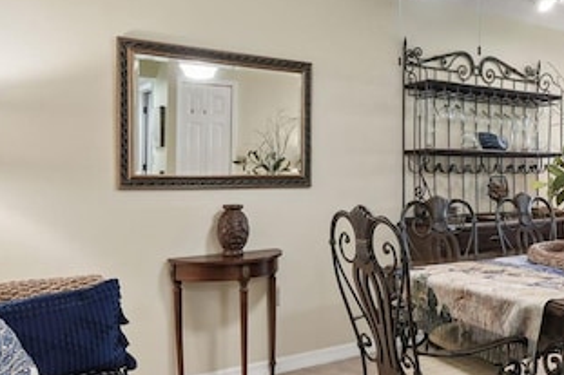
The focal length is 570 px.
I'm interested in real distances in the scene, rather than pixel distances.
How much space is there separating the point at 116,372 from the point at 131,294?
1.08 meters

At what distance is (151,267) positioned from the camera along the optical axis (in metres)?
3.27

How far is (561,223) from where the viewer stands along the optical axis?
13.2 ft

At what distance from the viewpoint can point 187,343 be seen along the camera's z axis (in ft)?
11.0

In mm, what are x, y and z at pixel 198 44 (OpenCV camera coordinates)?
(-451, -819, 3392)

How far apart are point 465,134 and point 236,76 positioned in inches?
74.8

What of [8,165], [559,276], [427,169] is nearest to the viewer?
[559,276]

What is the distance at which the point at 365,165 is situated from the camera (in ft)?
12.7

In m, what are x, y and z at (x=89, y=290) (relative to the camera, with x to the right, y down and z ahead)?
(-0.68, 0.38, 2.26)

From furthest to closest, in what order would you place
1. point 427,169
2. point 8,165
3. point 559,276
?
point 427,169, point 8,165, point 559,276

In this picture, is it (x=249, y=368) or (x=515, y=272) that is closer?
(x=515, y=272)

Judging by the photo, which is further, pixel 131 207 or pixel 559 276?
pixel 131 207

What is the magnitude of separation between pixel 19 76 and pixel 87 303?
134 centimetres

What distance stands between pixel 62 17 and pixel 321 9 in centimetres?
151

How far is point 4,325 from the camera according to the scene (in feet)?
6.29

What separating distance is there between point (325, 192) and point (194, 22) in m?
1.30

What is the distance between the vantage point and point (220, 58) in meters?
3.41

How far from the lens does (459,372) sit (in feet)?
6.32

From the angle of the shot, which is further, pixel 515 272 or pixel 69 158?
pixel 69 158

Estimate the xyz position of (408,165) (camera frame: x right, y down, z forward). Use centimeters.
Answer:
(93, -16, 403)

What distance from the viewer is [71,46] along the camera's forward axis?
3110mm

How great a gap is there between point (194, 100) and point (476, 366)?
2.18 m

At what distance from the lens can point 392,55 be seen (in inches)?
156
